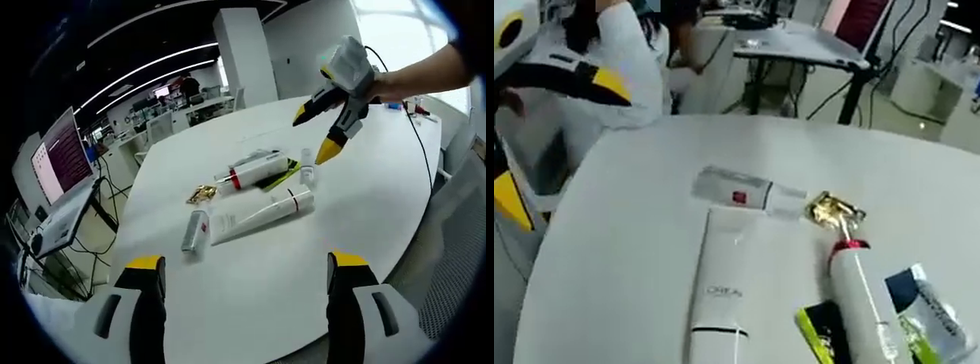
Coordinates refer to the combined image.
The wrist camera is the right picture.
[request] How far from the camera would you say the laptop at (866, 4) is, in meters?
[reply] Close to 0.49 m.
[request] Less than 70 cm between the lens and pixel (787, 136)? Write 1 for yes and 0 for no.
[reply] 1
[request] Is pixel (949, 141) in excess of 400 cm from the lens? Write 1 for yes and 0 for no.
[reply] 0
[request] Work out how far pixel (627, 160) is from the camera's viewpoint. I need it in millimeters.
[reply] Roughly 399 mm.
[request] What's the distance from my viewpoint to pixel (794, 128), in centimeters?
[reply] It's 51 cm away.
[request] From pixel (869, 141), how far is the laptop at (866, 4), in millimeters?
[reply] Around 320 mm, point to point.
